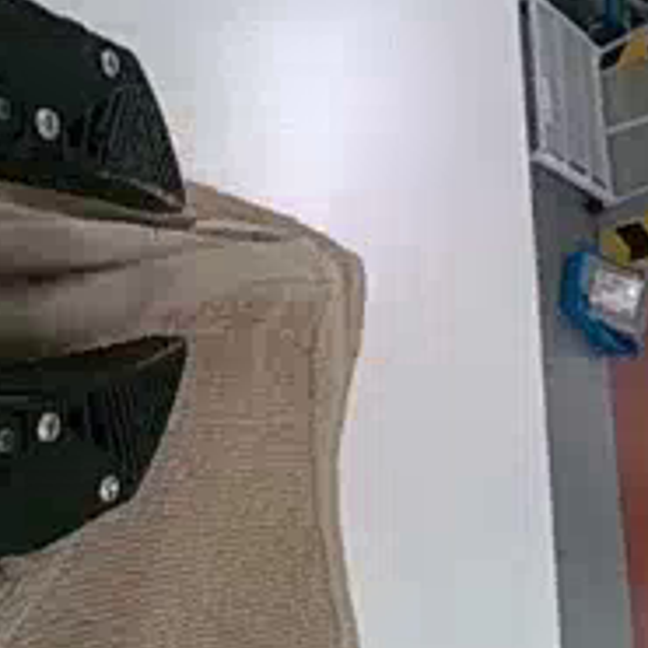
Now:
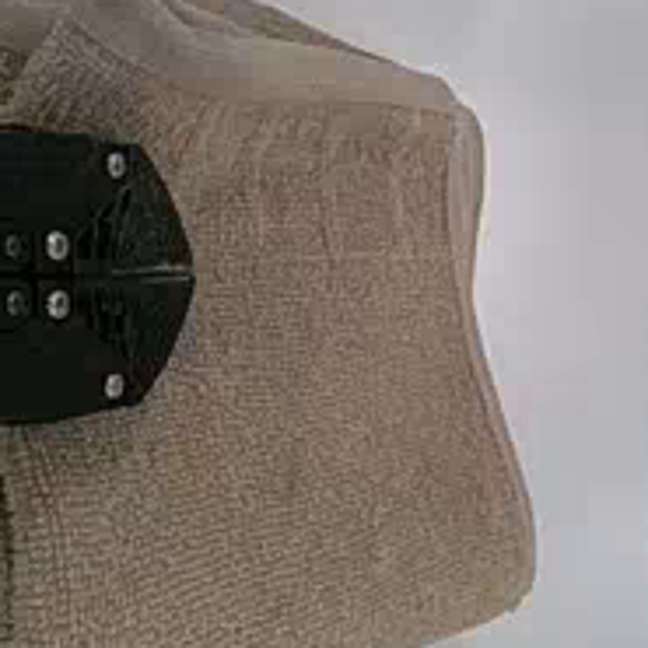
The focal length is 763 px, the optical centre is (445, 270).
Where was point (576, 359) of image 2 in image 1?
[396, 95]
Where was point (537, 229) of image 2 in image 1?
out of view
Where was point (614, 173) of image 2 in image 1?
out of view
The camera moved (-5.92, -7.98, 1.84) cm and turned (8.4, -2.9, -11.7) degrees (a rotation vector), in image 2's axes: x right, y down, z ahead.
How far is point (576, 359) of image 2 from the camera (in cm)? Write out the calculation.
Match in image 1: (396, 95)
Lens distortion: small
Without the rotation = (396, 95) rotated by (-8.4, 2.9, 11.7) degrees = (460, 207)
Shift in y = 207 − 359 = -152 px
Pixels from centre = 207 − 270 = -63 px
Depth = (focal length × move down − pixels from centre × move ahead) ÷ shift = (763 × (-7.98) − (-63) × 1.84) ÷ (-152) = (-6088.74 − (-115.92)) ÷ (-152) = -5972.82 ÷ (-152) = 39.3 cm
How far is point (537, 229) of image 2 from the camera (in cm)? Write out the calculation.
Match in image 1: out of view, so can't triangulate
Estimated depth ≈ 38.3 cm
